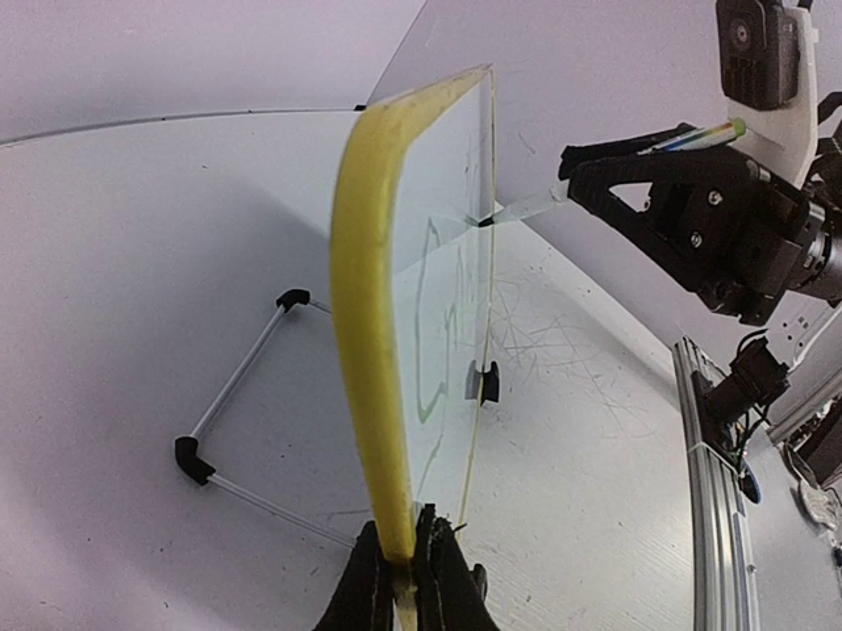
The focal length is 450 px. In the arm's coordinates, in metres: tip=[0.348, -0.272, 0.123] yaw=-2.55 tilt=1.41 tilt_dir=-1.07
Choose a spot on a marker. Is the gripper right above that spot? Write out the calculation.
Marker: at (700, 138)
Spot straight below the gripper: (279, 625)
Error right in the image ≈ 0.085 m
Error up in the image ≈ 0.131 m
Image right, in the arm's axes = (cos(yaw), sin(yaw)) = (cos(-2.55), sin(-2.55)) = (-0.830, -0.558)
Image up, in the arm's axes = (-sin(yaw), cos(yaw)) = (0.558, -0.830)
Move = error right × image right + error up × image up = 0.085 × (-0.830, -0.558) + 0.131 × (0.558, -0.830) = (0.003, -0.156) m
Goal = tip + move = (0.348, -0.272) + (0.003, -0.156) = (0.351, -0.428) m
Length of the move = √(0.003² + (-0.156)²) = 0.156 m
Lined up (within 0.02 m)? 0.156 ≥ 0.02, so no
